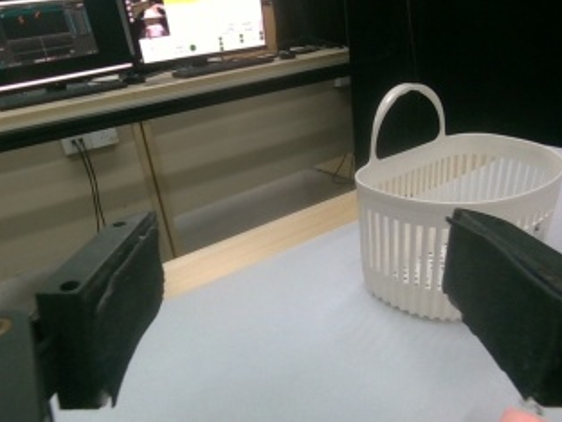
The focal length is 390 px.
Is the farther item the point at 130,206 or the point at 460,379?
the point at 130,206

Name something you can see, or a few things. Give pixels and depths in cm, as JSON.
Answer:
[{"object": "basket", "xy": [407, 213], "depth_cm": 25.9}]

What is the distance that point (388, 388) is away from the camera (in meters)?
0.25

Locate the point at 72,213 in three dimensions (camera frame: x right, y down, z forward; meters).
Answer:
(-0.694, 0.009, 1.271)

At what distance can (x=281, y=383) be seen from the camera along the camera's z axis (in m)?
0.26

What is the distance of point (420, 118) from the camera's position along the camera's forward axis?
1.50m

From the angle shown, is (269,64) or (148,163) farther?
(269,64)

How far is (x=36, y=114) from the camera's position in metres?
1.06

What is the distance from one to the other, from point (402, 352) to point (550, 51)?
49.17 inches

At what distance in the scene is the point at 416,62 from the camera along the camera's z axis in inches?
56.39

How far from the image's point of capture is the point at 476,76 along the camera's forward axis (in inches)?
54.81

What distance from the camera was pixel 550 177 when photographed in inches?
11.74

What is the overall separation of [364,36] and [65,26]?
1.08m

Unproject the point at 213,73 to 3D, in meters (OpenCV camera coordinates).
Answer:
(-0.264, -0.536, 1.506)

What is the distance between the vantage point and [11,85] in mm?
1373

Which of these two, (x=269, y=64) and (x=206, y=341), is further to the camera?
(x=269, y=64)

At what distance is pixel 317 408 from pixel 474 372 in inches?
4.04
